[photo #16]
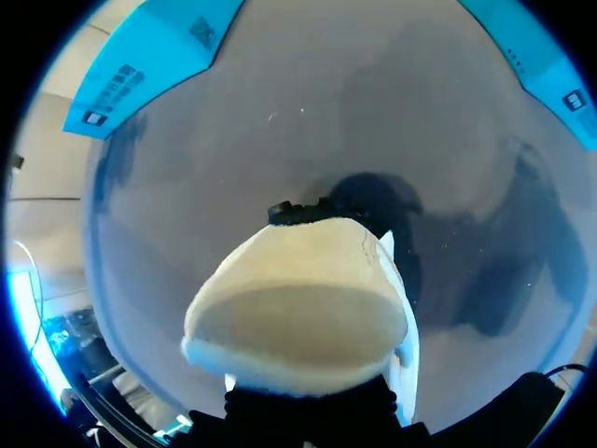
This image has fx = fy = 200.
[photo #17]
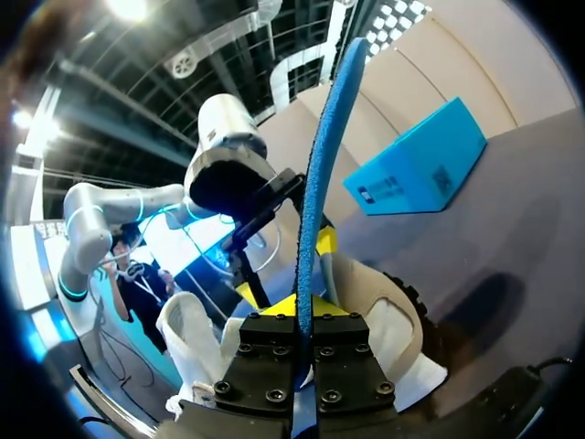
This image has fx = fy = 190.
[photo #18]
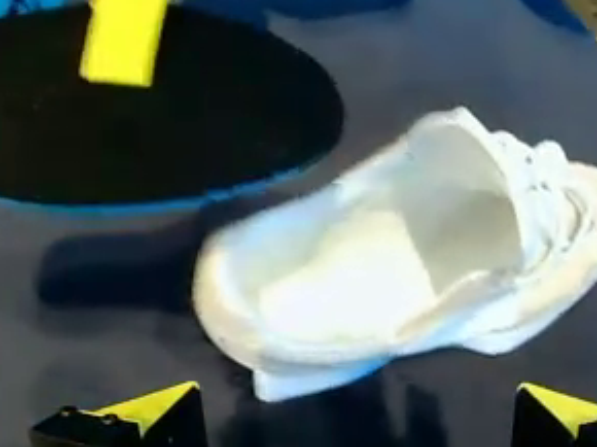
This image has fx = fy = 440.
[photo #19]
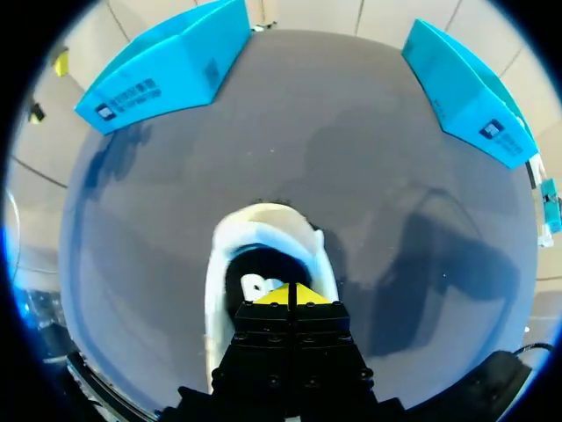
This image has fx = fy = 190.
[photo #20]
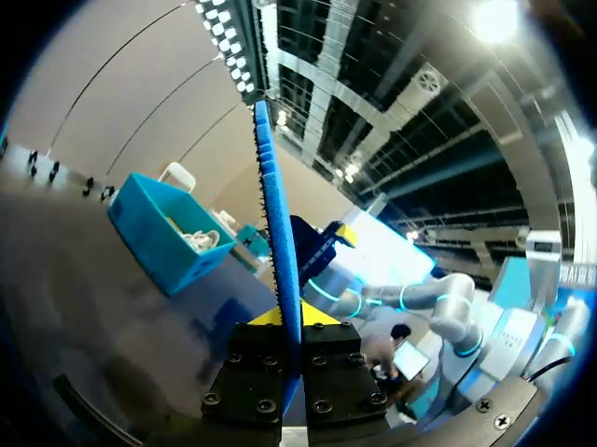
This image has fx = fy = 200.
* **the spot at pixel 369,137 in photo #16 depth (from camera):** 12.9cm
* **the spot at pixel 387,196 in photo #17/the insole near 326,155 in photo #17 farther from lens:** the spot at pixel 387,196 in photo #17
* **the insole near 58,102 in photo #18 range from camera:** 11.7cm
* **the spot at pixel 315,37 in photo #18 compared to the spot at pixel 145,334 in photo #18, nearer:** the spot at pixel 145,334 in photo #18
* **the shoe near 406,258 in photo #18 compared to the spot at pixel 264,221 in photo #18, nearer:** the spot at pixel 264,221 in photo #18
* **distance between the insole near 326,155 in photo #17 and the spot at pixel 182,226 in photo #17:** 66.8cm
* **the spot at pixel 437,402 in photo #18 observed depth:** 25.1cm
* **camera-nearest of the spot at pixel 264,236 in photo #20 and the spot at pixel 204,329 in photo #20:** the spot at pixel 204,329 in photo #20
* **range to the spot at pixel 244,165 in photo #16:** 14.8cm
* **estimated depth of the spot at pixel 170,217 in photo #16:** 16.7cm
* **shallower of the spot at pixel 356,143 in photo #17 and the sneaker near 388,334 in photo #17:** the sneaker near 388,334 in photo #17
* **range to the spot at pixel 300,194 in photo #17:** 19.4cm
